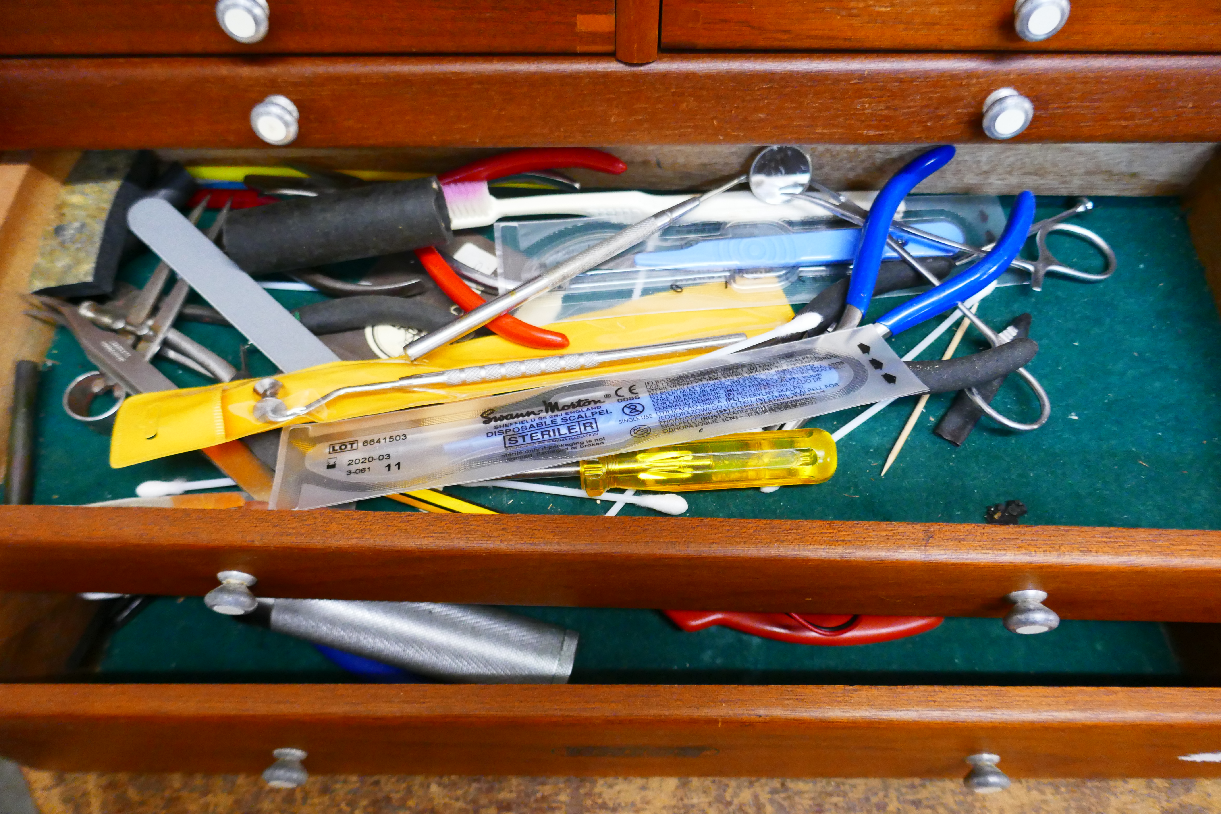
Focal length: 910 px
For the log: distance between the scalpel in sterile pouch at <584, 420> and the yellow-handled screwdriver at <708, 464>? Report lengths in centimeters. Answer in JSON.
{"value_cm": 3.8}

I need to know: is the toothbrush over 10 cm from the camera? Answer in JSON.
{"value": true}

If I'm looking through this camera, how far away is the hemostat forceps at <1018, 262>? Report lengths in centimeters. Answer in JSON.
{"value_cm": 29.1}

